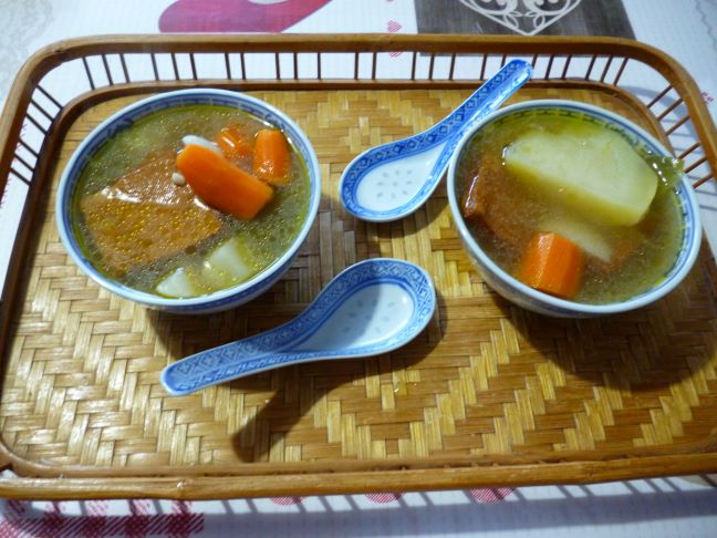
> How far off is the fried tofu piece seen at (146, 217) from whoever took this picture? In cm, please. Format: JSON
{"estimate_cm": 36.6}
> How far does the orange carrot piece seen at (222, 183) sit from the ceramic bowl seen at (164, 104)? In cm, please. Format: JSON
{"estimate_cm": 5.3}
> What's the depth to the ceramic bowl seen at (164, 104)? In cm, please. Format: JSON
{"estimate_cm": 38.4}
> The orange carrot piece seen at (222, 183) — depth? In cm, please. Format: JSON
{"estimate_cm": 36.4}
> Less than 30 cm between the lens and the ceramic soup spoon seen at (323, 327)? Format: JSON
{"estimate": false}
